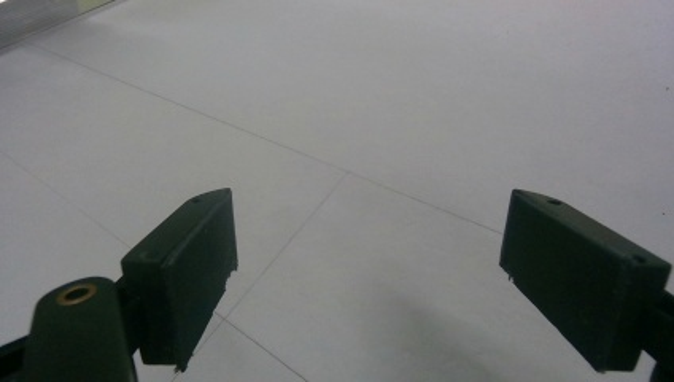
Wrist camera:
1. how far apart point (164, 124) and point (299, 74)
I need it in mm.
About 101 millimetres.
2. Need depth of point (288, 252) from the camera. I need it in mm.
About 156 millimetres.
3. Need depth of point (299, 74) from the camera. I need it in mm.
About 256 millimetres.
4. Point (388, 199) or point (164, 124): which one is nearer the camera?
Point (388, 199).
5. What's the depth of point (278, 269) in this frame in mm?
About 150 millimetres.
